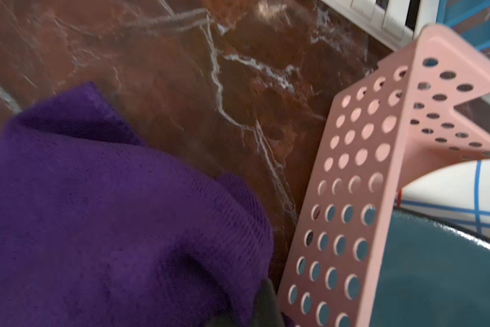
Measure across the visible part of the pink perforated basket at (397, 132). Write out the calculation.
Real size ~ 17.0 cm
Opposite edges: (288, 315), (487, 59)
Apparent size = sqrt((487 - 288)**2 + (315 - 59)**2) = 324 px
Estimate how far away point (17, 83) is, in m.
0.154
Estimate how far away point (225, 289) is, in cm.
7.8
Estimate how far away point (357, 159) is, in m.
0.156
